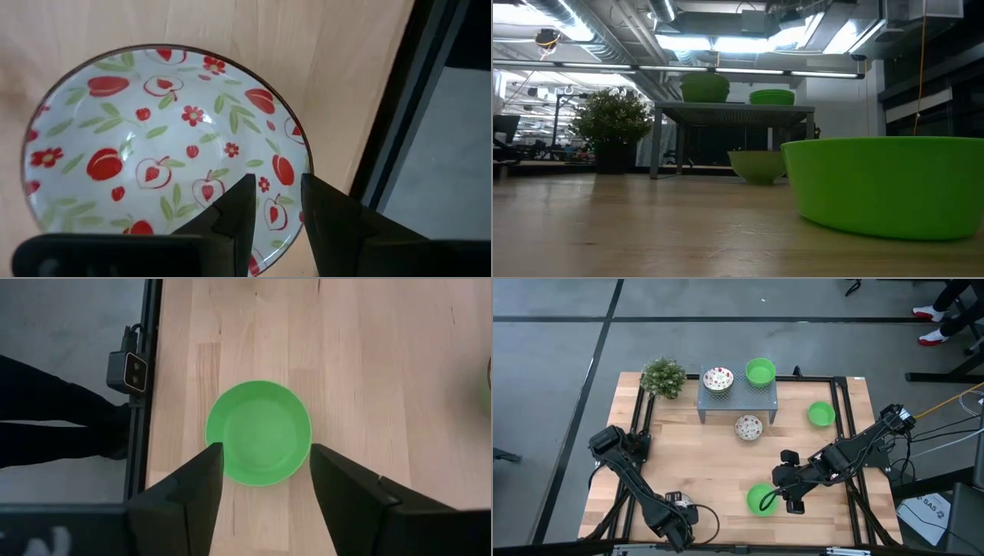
The left/right gap between the gripper fingers and the black frame rail at (399, 116) measures 8.4 centimeters right.
In the gripper frame, the vertical correction needed to align with the black frame rail at (399, 116) is 1.8 centimeters up.
The fingertips would come level with the black frame rail at (399, 116) after a forward move of 5.2 centimeters.
